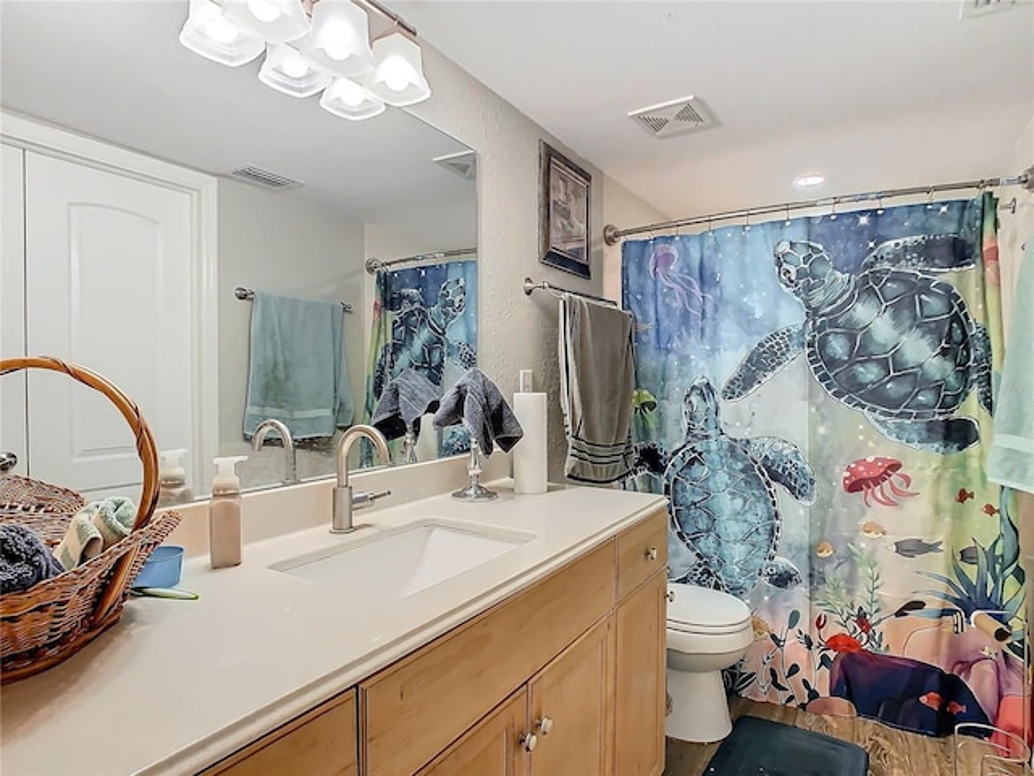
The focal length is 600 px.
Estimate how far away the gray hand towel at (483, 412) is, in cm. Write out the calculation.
Endpoints: (448, 388), (511, 450)
True size ≈ 24.1 cm
Size in pixels = √((511 − 448)² + (450 − 388)²) = 88 px
Distance = focal length × true size ÷ size in pixels = 600 × 24.1 ÷ 88 = 164.3 cm
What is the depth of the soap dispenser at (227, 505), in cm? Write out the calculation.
Endpoints: (228, 456), (224, 568)
True size ≈ 19.7 cm
Size in pixels = √((228 − 224)² + (568 − 456)²) = 112 px
Distance = focal length × true size ÷ size in pixels = 600 × 19.7 ÷ 112 = 105.5 cm
